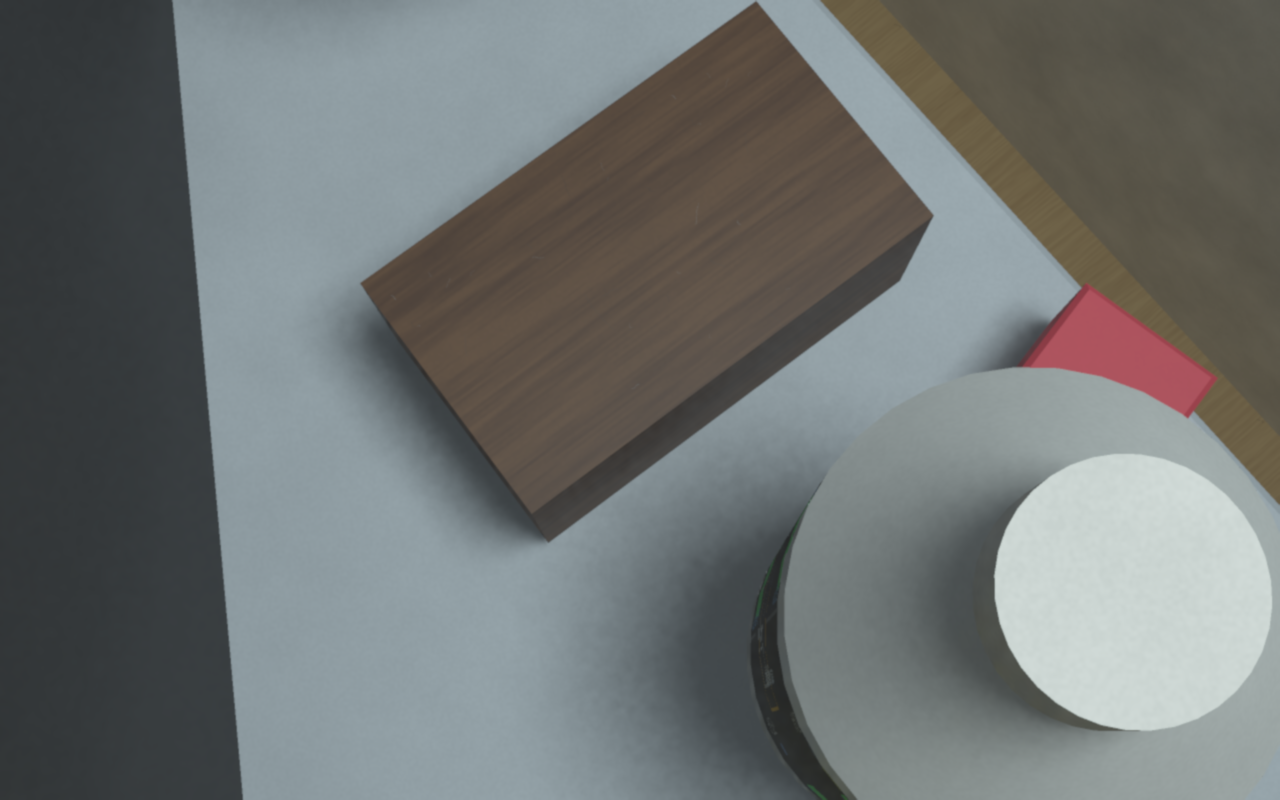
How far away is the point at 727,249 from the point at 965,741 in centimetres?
11.5

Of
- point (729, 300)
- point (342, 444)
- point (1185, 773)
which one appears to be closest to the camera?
point (1185, 773)

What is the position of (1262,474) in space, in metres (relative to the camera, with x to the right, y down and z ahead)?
(0.422, 0.051, 1.118)

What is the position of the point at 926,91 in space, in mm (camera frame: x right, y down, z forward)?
(205, -220, 1177)

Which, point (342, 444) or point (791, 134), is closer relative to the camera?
point (791, 134)

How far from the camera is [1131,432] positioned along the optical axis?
214 millimetres

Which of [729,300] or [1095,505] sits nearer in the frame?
[1095,505]

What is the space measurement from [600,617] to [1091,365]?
0.104 meters

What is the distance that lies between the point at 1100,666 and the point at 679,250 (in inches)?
5.26

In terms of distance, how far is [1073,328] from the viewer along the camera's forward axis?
30.1cm

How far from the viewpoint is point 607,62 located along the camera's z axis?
0.344 metres

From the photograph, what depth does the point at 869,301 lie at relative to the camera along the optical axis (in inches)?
13.00

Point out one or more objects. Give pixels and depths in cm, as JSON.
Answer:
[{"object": "bottle", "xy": [1024, 605], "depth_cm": 17.9}]

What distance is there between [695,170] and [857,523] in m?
0.099

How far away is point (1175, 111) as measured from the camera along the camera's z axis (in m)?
0.950

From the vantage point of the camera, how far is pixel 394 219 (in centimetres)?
33.8

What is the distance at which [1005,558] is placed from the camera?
18.0 centimetres

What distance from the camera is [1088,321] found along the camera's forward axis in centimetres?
30.1
